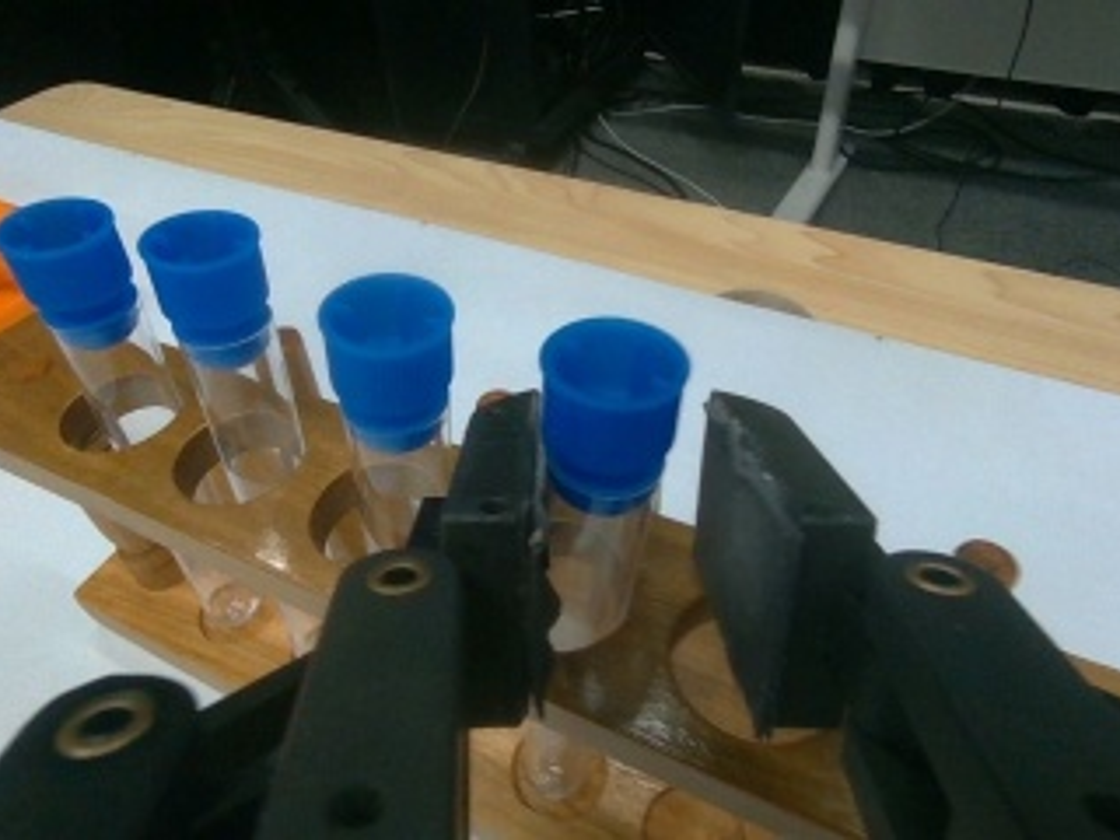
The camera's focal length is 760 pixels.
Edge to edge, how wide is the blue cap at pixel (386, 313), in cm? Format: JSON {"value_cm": 1.4}
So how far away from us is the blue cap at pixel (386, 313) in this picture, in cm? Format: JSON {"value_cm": 9.3}
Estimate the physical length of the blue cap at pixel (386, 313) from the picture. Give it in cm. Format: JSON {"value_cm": 2.1}
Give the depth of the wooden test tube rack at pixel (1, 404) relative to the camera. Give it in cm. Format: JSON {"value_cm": 14.4}
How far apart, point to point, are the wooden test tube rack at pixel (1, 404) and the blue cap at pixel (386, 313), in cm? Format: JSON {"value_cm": 9.9}
